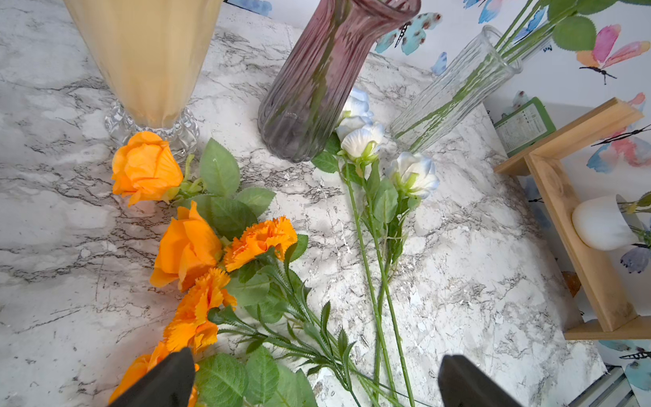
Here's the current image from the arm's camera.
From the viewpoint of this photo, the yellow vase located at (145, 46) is 18.1 centimeters away.
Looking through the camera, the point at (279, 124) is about 33.1 centimeters away.
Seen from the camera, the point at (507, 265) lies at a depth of 52.9 centimeters.
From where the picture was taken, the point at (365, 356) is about 31.9 centimeters away.
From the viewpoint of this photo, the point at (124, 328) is 22.5 centimeters away.
